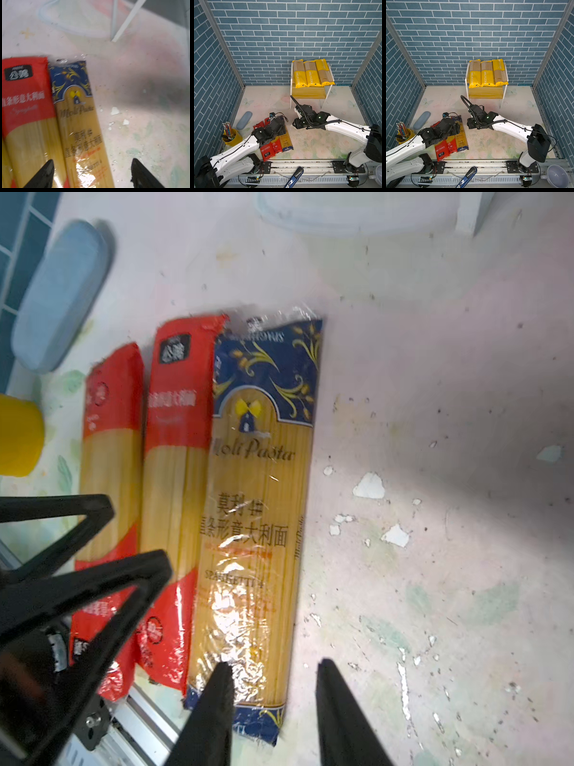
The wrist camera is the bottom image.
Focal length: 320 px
Operator: Going 20 cm along the direction the fingers point: short of the dark-blue-ended pack at (260, 489) still? (yes/no)
Robot: No.
Operator: Estimate how far the dark-blue-ended pack at (260, 489) sits to the left or right of the gripper tips. Measure in cm.
Robot: left: 0.4
